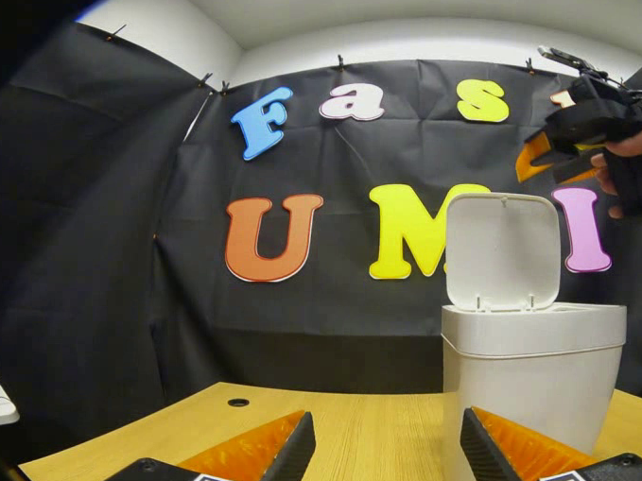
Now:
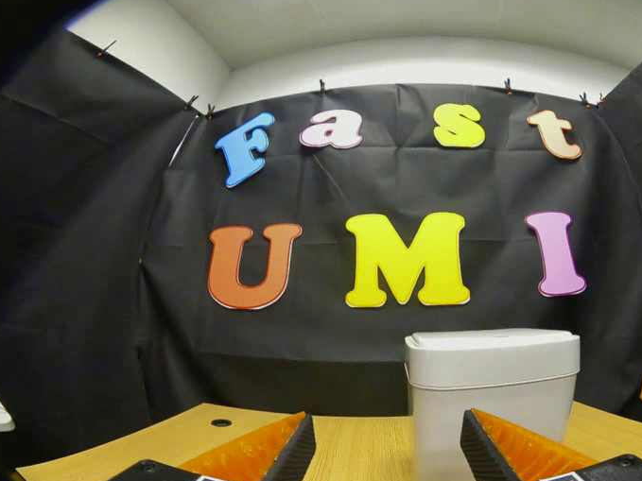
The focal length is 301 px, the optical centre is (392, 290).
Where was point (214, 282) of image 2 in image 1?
[231, 255]
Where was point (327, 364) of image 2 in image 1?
[350, 338]
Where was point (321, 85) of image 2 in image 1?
[340, 60]
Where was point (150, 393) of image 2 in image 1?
[164, 373]
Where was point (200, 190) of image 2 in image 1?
[217, 164]
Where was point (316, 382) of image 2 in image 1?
[339, 357]
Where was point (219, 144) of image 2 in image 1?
[235, 118]
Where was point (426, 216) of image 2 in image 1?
[452, 188]
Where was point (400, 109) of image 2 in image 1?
[422, 83]
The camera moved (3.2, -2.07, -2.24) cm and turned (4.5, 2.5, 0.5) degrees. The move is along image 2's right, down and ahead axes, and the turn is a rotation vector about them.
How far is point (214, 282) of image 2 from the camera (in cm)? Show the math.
Same point in image 1: (231, 255)
Lens distortion: too large to triangulate
Estimated depth ≈ 77.6 cm
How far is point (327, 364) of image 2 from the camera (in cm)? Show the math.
Same point in image 1: (350, 338)
Lens distortion: too large to triangulate
Estimated depth ≈ 74.2 cm
